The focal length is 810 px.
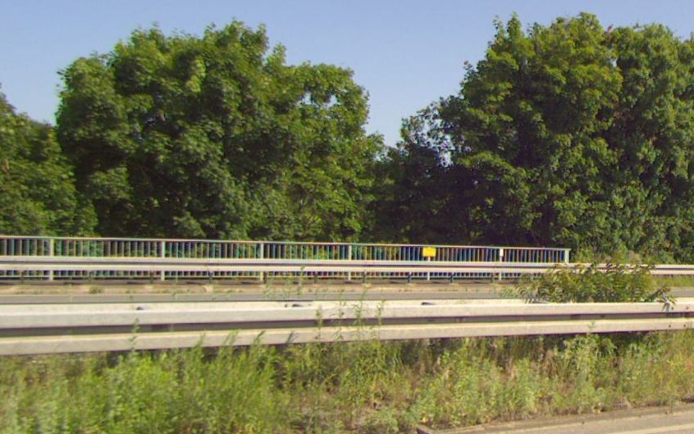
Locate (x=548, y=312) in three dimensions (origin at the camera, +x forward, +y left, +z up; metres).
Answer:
(7.98, -2.03, -0.93)

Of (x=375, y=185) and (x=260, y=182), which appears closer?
(x=260, y=182)

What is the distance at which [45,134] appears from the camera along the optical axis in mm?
22506

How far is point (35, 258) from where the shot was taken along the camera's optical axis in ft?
64.5

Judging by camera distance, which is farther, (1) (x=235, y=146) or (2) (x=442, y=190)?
(2) (x=442, y=190)

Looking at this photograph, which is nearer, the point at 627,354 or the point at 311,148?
the point at 627,354

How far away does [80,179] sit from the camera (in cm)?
2777

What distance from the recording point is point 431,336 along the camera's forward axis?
24.8 feet

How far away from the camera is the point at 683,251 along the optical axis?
99.0ft

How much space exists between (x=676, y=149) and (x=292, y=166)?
45.8ft

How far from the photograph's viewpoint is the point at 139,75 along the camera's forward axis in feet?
77.6

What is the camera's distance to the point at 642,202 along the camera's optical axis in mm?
28940

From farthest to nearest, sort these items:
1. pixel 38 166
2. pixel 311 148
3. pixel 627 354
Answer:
pixel 311 148 > pixel 38 166 > pixel 627 354

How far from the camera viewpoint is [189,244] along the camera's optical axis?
2420 centimetres

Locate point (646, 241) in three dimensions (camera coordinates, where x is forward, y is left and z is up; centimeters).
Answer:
(2878, -1114, -86)

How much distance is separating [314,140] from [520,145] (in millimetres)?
7585

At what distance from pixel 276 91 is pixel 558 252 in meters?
11.6

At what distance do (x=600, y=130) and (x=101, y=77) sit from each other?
20.3m

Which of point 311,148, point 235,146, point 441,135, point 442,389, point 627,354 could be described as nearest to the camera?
point 442,389

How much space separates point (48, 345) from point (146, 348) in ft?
2.15

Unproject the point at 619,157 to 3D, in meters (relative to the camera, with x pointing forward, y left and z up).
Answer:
(33.45, -11.69, 2.52)

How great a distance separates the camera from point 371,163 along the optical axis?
30.1m

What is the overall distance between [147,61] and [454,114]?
9928 millimetres
